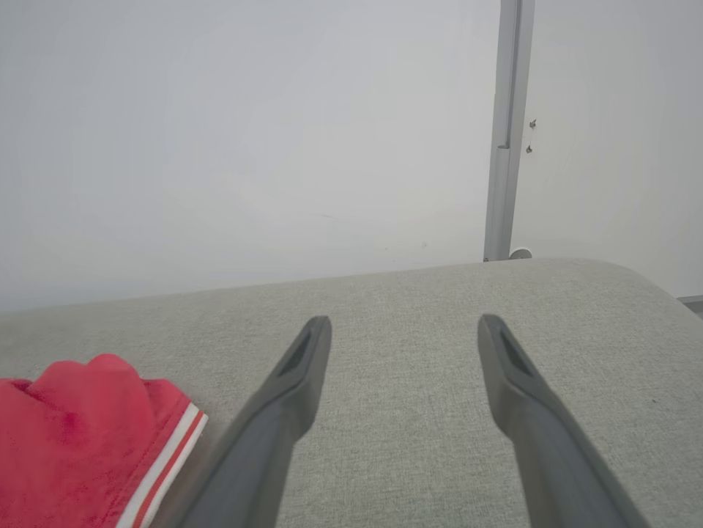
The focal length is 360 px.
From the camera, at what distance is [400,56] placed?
0.46 metres

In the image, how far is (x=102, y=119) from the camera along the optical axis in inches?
19.33

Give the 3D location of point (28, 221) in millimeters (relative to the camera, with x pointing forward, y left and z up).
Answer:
(551, 457, 60)

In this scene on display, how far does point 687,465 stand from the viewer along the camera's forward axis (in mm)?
186

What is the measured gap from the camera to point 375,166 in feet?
1.74

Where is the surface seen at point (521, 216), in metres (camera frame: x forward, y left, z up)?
(0.631, -0.310, 0.087)

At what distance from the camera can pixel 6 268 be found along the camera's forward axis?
1.915 feet

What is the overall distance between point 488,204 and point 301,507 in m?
0.50

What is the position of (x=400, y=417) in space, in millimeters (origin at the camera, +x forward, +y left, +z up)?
(242, -34, -104)

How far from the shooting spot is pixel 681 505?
170mm

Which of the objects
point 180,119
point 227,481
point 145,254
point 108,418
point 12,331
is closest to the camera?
point 227,481

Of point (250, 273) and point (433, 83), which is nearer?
point (433, 83)

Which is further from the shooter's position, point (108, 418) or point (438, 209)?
point (438, 209)

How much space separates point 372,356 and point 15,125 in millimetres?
547

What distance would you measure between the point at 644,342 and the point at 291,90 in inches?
19.00

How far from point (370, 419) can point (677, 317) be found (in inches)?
11.91

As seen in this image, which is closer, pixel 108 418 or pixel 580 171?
pixel 108 418

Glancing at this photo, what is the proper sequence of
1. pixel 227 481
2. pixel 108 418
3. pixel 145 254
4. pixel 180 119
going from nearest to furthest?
pixel 227 481, pixel 108 418, pixel 180 119, pixel 145 254

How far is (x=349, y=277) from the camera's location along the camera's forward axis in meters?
0.42

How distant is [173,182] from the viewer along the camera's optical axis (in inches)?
21.00

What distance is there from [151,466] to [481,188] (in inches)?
20.48

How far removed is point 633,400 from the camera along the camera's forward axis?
22.9 centimetres

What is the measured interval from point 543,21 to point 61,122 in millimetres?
669
